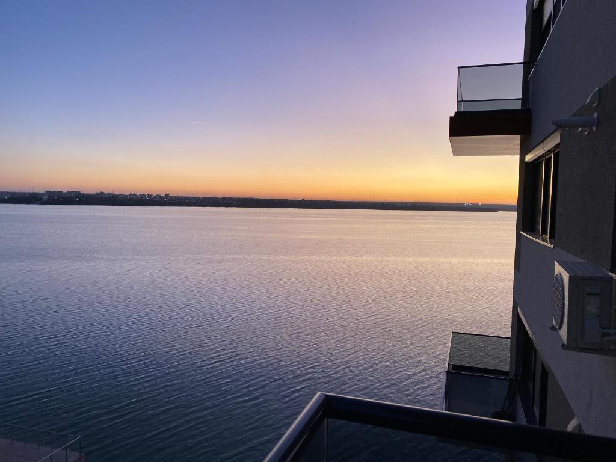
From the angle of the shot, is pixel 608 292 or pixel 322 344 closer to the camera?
pixel 608 292

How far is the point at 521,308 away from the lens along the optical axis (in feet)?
28.8

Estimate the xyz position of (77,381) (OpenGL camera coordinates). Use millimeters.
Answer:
(-10885, -7081, -21734)

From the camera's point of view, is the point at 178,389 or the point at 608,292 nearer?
the point at 608,292

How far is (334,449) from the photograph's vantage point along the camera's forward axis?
180cm

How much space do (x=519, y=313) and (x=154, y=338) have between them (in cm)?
2382

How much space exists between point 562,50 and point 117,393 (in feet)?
70.2

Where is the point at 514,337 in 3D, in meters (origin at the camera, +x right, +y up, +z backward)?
(4.51, -2.34, -10.09)

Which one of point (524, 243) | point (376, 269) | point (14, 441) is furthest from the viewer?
point (376, 269)

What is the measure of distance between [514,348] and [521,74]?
18.3 feet

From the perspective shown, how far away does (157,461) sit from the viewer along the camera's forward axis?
642 inches

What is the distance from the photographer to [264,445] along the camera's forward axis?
17.4 metres

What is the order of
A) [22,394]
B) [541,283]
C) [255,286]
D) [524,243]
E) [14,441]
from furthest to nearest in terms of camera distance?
[255,286] > [22,394] > [14,441] > [524,243] > [541,283]

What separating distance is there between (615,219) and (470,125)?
243 inches

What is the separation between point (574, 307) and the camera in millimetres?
2865

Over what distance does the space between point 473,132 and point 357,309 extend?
30.1 m

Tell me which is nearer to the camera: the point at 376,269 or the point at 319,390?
the point at 319,390

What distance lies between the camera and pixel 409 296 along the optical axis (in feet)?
140

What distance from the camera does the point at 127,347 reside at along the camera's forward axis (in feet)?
87.1

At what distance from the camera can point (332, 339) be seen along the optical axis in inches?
1160

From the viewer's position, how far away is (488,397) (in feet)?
28.1

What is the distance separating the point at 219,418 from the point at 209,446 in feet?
5.56

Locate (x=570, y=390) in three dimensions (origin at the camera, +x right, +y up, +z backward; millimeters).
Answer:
(2474, -1505, -4340)
